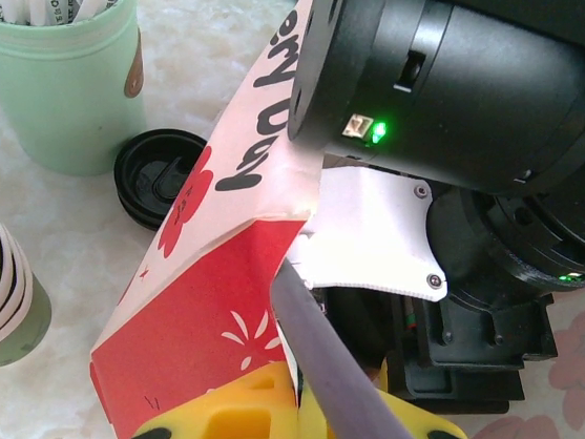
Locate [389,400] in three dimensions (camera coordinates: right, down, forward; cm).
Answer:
(1.7, 3.2, 7.2)

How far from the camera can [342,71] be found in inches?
3.08

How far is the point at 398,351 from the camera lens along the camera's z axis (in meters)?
0.171

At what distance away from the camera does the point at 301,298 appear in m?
0.077

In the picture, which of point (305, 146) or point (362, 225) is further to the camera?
point (362, 225)

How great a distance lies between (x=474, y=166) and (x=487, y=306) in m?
0.092

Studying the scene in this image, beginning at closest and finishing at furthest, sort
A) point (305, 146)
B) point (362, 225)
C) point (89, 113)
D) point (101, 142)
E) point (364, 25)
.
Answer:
1. point (364, 25)
2. point (305, 146)
3. point (362, 225)
4. point (89, 113)
5. point (101, 142)

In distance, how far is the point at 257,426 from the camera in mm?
72

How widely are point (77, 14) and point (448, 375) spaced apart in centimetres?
26.6

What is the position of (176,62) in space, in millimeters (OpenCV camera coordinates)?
(-118, -160, 426)

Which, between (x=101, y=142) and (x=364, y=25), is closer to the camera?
(x=364, y=25)

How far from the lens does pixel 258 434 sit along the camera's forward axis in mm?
72

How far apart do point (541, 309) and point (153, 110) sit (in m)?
0.356

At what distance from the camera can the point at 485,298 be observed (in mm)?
160

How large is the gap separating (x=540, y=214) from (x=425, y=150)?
6.0cm

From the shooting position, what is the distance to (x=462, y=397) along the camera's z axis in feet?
0.552

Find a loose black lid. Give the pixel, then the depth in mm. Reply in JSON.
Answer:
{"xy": [163, 179], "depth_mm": 351}

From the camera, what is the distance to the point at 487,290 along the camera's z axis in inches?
6.09
